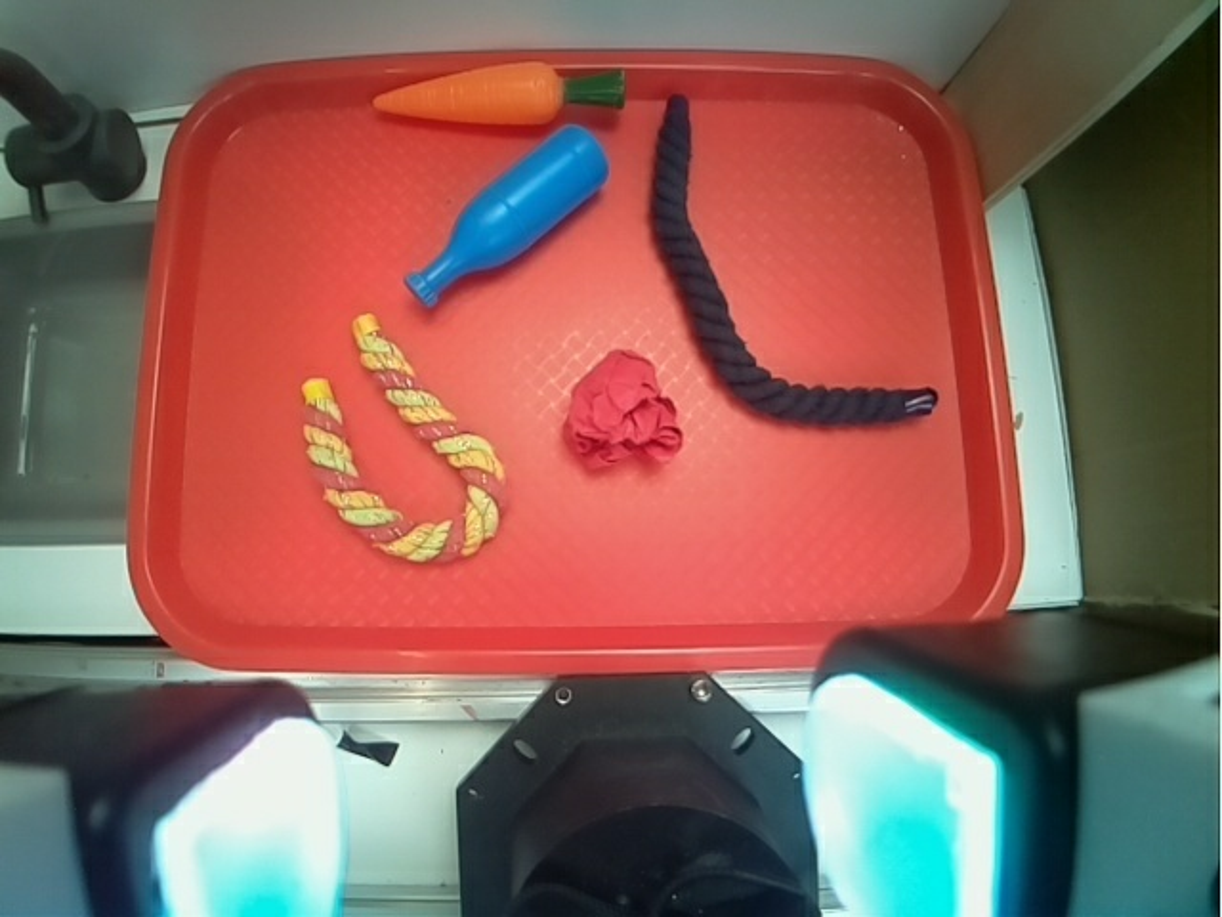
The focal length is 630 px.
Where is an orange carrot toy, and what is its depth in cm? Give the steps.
Position in the image: (495, 92)
Edges: (388, 92), (623, 92)
Apparent span = 623 - 388 = 235 px
Actual span ≈ 11.6 cm
Distance = focal length × actual span / apparent span = 630 × 11.6 / 235 = 31.1 cm
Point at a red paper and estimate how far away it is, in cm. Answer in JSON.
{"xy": [625, 413], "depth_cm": 26.6}
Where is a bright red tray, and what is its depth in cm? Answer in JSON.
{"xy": [860, 533], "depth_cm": 29.3}
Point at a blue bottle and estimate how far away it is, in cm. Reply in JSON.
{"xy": [506, 213], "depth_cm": 27.7}
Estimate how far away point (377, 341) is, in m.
0.289
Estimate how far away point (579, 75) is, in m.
0.313
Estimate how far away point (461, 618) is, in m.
0.278
